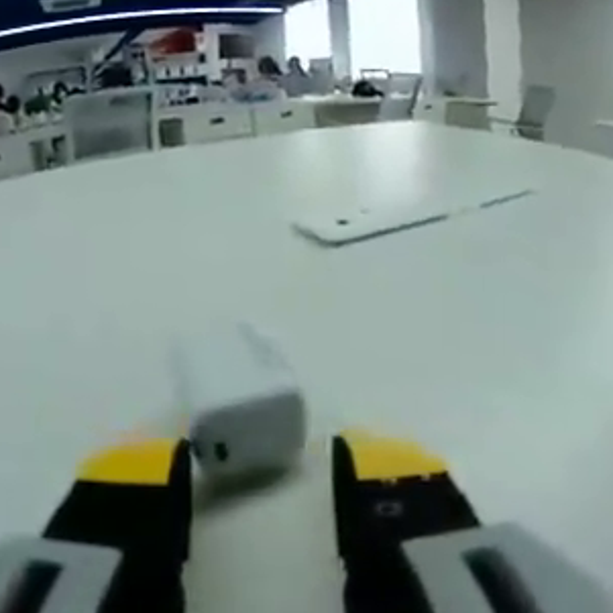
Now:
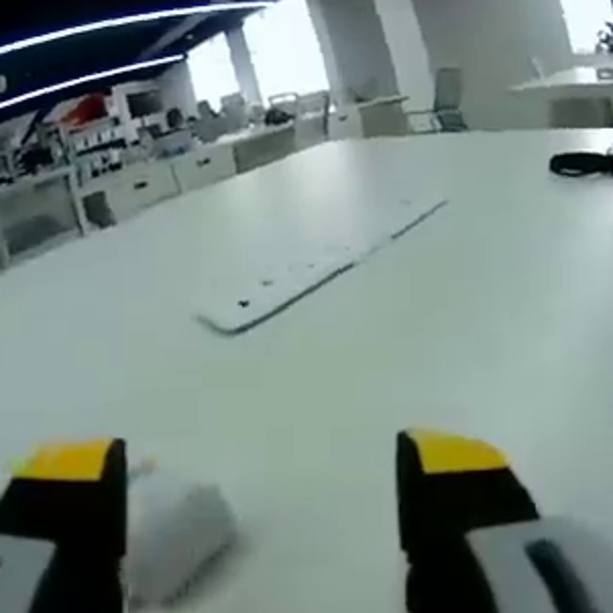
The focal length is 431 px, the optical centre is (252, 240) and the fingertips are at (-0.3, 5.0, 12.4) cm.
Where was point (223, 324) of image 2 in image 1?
[321, 235]
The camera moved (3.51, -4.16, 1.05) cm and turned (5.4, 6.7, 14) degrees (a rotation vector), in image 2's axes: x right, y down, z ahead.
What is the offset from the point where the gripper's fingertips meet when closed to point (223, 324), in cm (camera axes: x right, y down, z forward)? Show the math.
Same point in image 1: (321, 235)
Lens distortion: small
Corrected for the turn = (321, 235) rotated by (-5.4, -6.7, -14) degrees = (272, 265)
Parallax in y = 265 - 324 = -59 px
Pixels from centre = 265 - 240 = 25 px
Depth = (focal length * move down - pixels from centre * move ahead) / parallax = (431 * (-4.16) - 25 * 1.05) / (-59) = (-1792.96 - 26.25) / (-59) = -1819.21 / (-59) = 30.8 cm
Right of the camera ≈ -2.1 cm
Down from the camera ≈ 6.2 cm
From the fingertips = (right, down, depth) - fingertips = (-2.1, 6.2, 30.8) - (-0.3, 5.0, 12.4) = (-1.8, 1.2, 18.4) cm
Between the fingers? no
